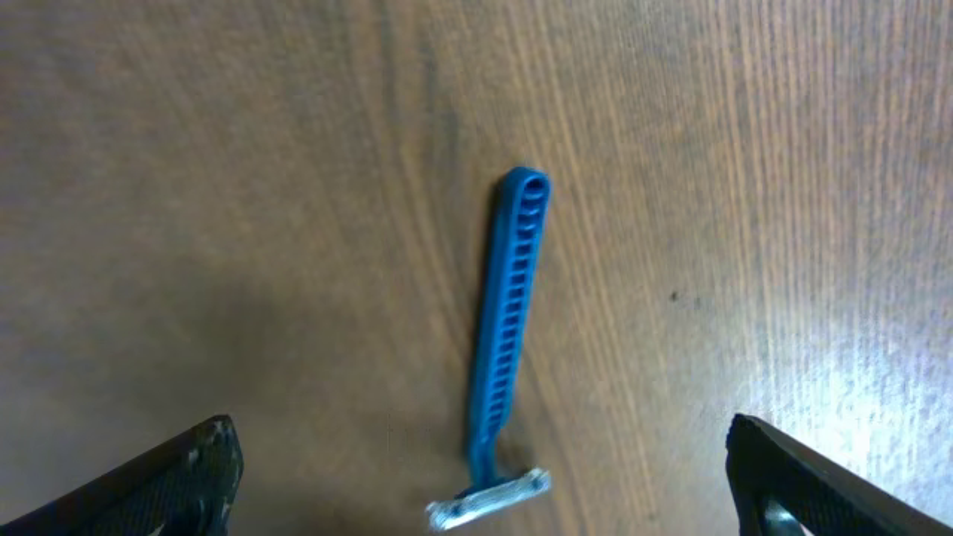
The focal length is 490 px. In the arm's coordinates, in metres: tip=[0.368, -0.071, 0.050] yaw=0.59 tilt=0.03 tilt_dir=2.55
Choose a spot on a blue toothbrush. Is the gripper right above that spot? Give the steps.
Blue toothbrush: at (495, 492)
Going straight down, the gripper lands at: (475, 302)
Error right in the picture ≈ 0.007 m
Error up in the picture ≈ -0.063 m
Picture right, in the arm's axes = (cos(yaw), sin(yaw)) = (cos(0.59), sin(0.59)) = (0.831, 0.556)
Picture up, in the arm's axes = (-sin(yaw), cos(yaw)) = (-0.556, 0.831)
Move = error right × picture right + error up × picture up = 0.007 × (0.831, 0.556) + (-0.063) × (-0.556, 0.831) = (0.041, -0.048) m
Goal = tip + move = (0.368, -0.071) + (0.041, -0.048) = (0.409, -0.119) m
Length of the move = √(0.041² + (-0.048)²) = 0.063 m
Lined up (within 0.02 m)? 0.063 ≥ 0.02, so no
